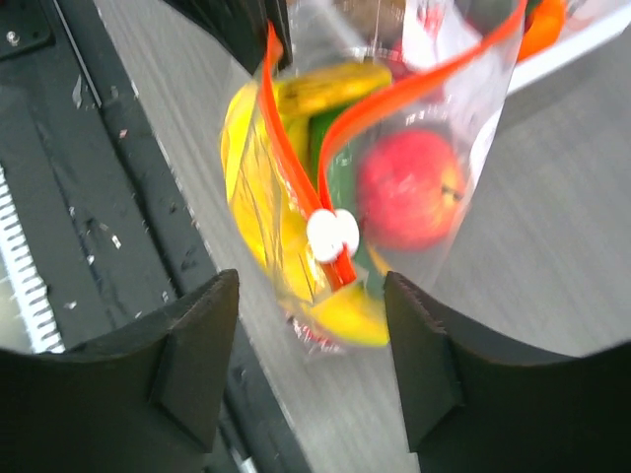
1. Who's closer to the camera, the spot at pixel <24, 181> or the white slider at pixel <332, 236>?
Going with the white slider at pixel <332, 236>.
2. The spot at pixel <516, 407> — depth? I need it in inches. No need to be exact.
It's roughly 2 in from the lens.
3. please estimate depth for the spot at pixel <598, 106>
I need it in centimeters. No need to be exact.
Maybe 40 cm.
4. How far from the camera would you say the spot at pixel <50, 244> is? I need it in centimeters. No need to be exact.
Depth: 35 cm.
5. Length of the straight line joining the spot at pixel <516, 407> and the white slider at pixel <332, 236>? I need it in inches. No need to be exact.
Roughly 3 in.
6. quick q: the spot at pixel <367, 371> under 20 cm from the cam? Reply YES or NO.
NO
